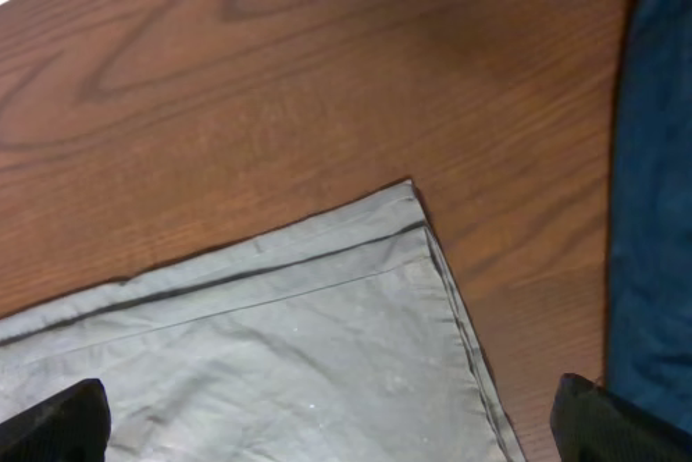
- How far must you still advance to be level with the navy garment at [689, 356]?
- 0.141 m more.
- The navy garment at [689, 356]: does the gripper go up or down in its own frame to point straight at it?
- Go down.
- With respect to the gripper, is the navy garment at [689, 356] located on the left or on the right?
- Confirmed: right.
